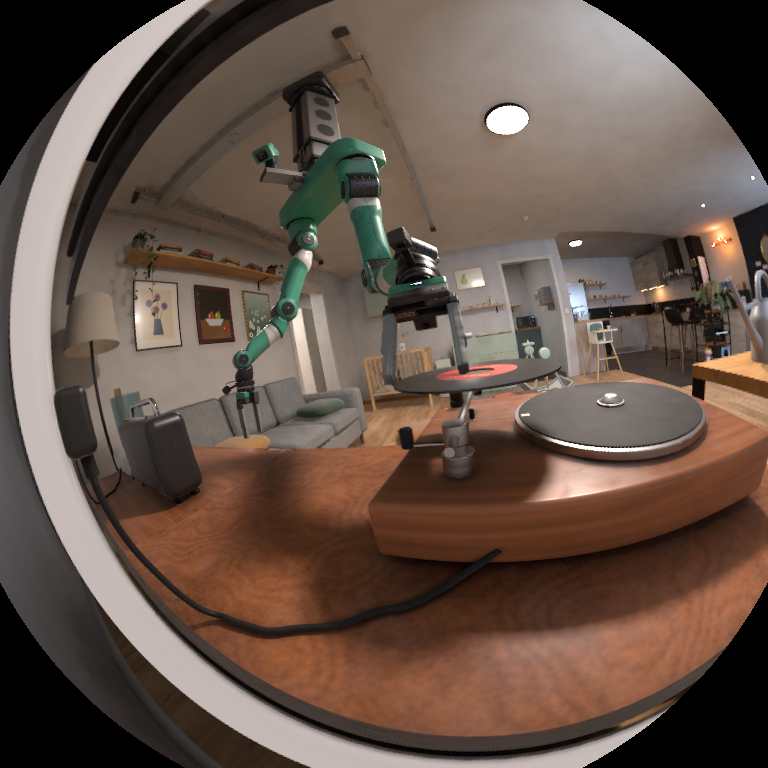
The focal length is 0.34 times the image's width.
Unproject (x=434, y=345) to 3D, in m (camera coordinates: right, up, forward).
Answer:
(0.855, 0.652, 4.324)

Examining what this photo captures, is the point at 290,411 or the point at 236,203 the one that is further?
the point at 290,411

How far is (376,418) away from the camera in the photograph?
3653 mm

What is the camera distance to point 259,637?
109 millimetres

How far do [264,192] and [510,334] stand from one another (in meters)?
3.447

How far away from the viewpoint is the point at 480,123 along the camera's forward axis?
1070 mm

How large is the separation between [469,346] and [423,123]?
2.943 metres

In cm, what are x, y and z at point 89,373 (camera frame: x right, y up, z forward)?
(-182.3, 6.5, 85.8)

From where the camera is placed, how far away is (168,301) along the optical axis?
1.470 m

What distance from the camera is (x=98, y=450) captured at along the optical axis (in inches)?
33.88

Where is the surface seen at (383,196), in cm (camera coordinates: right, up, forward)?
(-0.5, 181.5, 207.1)

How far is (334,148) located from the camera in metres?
0.532

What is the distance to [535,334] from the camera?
5315 mm

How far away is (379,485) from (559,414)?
248 mm

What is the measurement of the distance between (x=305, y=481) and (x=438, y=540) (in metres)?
0.283

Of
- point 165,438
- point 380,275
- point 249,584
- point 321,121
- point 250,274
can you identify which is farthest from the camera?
point 250,274

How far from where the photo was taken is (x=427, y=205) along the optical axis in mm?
2342

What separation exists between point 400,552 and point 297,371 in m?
3.113

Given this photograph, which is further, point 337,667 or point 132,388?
point 132,388

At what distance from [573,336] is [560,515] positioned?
15.417 ft

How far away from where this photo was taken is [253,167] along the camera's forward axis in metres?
1.232

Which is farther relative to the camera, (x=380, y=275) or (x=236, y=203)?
(x=236, y=203)

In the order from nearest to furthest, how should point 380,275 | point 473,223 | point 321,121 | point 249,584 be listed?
point 249,584 → point 380,275 → point 321,121 → point 473,223
